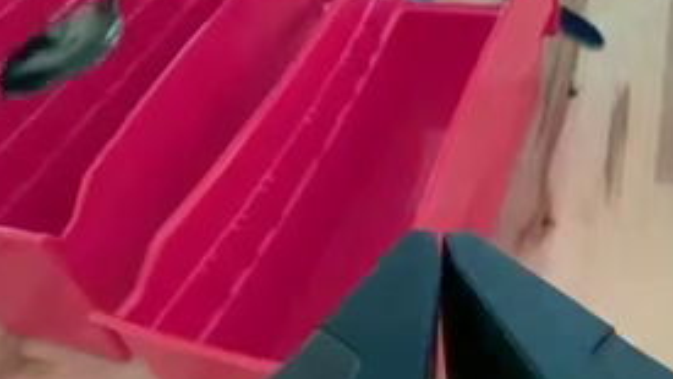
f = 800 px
The extra depth of the spot at x=635, y=191 over the spot at x=463, y=272 is 31.5cm.
A string stretched from the spot at x=356, y=243 to the spot at x=179, y=353 would measure 16.5cm.
Relative to the camera, the spot at x=566, y=135 sits at a depth of 44.7cm.
Seen from the camera, the spot at x=659, y=184 lies further off than the spot at x=179, y=353 by about 14.5cm.
